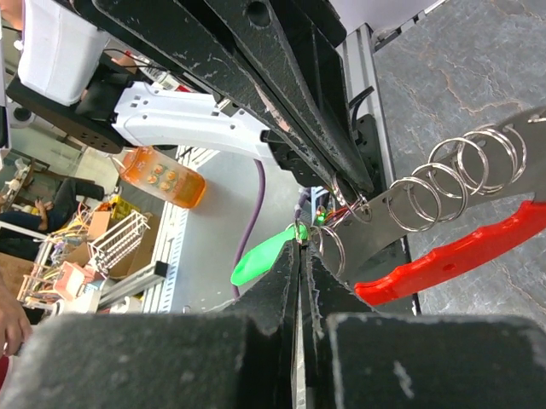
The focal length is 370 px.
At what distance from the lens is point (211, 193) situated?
751mm

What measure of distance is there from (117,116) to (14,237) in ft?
11.22

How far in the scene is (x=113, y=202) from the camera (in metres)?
3.14

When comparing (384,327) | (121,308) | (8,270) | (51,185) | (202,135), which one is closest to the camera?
(384,327)

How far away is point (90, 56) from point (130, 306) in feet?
1.87

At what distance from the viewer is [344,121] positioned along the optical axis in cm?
17.1

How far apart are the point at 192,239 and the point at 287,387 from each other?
0.69 m

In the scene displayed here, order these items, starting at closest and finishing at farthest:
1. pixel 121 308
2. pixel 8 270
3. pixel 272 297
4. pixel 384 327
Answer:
pixel 384 327, pixel 272 297, pixel 121 308, pixel 8 270

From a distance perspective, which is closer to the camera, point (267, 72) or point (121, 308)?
point (267, 72)

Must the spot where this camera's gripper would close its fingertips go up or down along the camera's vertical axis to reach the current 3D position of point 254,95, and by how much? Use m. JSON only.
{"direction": "up", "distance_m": 0.060}

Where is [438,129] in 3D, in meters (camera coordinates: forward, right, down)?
(0.408, 0.189, -0.087)

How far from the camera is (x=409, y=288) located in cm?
18.8

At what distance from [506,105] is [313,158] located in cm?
31.4

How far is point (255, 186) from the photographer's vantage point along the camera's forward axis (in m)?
0.64

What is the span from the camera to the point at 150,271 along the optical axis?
742 millimetres

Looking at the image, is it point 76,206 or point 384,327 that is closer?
point 384,327

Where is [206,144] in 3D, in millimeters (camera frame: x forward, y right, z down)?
(422, -74, -67)

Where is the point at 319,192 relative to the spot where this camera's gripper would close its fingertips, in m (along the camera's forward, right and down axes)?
(0.364, 0.054, -0.033)

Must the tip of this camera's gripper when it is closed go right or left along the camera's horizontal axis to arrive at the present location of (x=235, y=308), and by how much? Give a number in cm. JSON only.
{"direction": "left", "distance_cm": 2.0}

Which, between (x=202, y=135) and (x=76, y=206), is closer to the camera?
(x=202, y=135)

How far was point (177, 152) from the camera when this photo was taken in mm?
992

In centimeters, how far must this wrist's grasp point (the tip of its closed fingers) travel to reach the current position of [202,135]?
29.0

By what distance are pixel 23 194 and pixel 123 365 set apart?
4.88m

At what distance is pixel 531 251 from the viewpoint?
0.29m

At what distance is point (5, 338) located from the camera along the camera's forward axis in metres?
0.75

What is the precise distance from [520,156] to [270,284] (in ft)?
0.34

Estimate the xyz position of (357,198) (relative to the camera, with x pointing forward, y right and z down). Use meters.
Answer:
(0.155, 0.036, -0.003)
